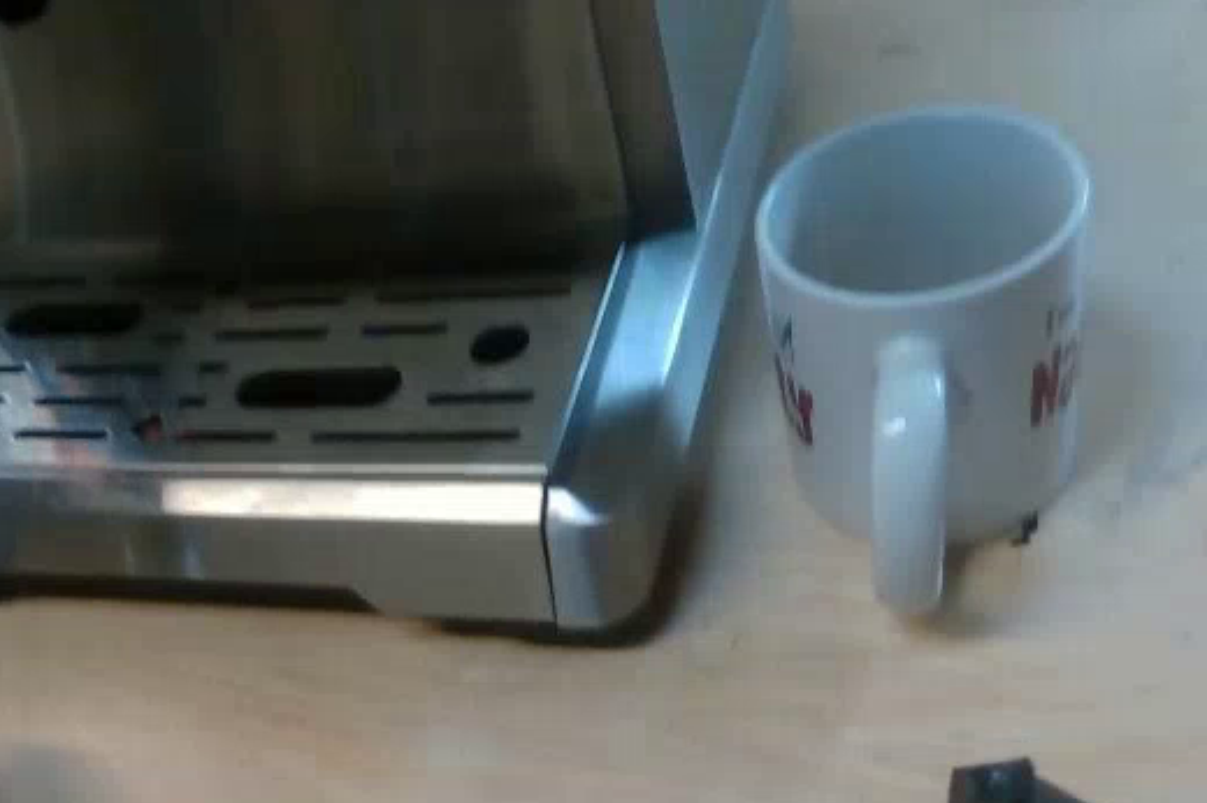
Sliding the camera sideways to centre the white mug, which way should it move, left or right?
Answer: Right.
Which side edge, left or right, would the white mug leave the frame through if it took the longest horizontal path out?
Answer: Left.
